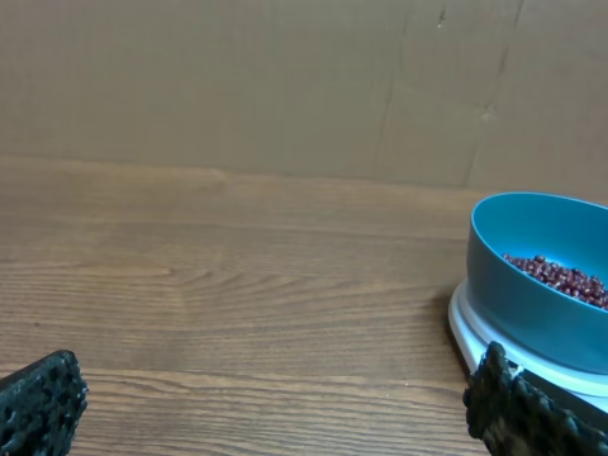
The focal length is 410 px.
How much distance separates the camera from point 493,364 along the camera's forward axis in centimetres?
9.4

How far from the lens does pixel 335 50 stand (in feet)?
1.80

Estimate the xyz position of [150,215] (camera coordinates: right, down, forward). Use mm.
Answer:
(-182, -14, 477)

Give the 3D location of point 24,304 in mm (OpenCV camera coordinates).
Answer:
(-233, 64, 331)

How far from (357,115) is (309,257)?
0.842 ft

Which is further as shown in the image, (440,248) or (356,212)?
(356,212)

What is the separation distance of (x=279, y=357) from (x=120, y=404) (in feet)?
0.38

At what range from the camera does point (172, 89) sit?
55.9 cm

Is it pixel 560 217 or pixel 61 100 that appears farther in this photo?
pixel 61 100

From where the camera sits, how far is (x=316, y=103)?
1.905ft

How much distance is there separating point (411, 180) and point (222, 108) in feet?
1.00

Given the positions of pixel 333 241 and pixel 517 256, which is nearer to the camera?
pixel 517 256

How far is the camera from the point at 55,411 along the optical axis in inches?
3.27

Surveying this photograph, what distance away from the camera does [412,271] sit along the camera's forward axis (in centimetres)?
43.6

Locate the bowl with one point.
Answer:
(570, 285)

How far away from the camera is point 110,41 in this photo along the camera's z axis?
52.4cm

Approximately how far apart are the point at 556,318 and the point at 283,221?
30.7cm

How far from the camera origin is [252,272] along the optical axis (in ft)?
1.32
